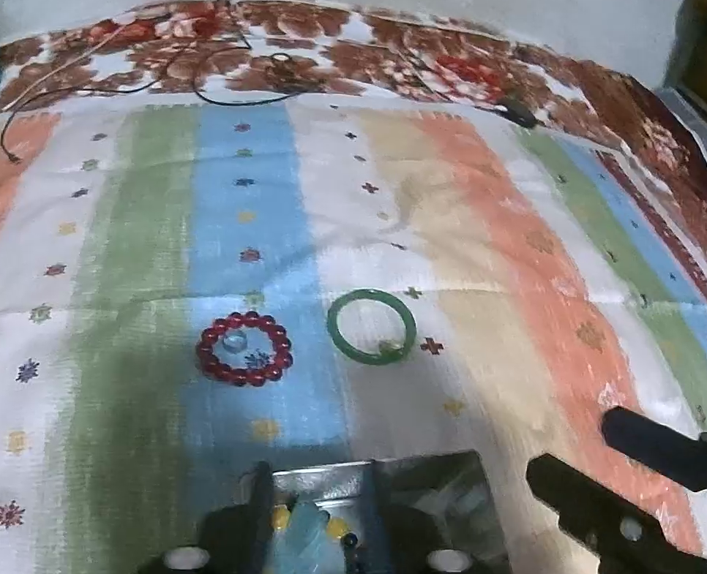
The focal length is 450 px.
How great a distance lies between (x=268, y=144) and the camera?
53.5 cm

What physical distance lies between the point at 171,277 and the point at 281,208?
0.456 ft

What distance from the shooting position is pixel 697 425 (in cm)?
37.0

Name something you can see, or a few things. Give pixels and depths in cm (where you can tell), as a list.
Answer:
- red bead bracelet [244, 349]
- metal tray [426, 470]: 24.3 cm
- pale blue bracelet [309, 561]
- striped cloth [492, 251]: 46.9 cm

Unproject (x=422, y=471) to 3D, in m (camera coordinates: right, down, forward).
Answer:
(0.042, 0.105, 0.243)

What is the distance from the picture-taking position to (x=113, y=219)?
0.406 meters

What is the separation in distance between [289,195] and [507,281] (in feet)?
0.796

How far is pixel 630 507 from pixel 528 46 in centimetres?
112.6

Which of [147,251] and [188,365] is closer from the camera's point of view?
[188,365]

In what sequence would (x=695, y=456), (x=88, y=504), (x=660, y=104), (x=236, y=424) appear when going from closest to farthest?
(x=695, y=456) < (x=88, y=504) < (x=236, y=424) < (x=660, y=104)

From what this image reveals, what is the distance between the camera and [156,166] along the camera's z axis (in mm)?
475

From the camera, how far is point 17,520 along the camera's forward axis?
0.200 metres

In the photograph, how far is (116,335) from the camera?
12.44 inches

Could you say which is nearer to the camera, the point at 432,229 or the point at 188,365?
the point at 188,365

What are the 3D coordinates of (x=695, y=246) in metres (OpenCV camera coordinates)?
(0.639, -0.108, 0.664)

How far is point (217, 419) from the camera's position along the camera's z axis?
0.290m

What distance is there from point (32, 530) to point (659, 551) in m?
0.321

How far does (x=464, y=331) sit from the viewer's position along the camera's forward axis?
15.13 inches
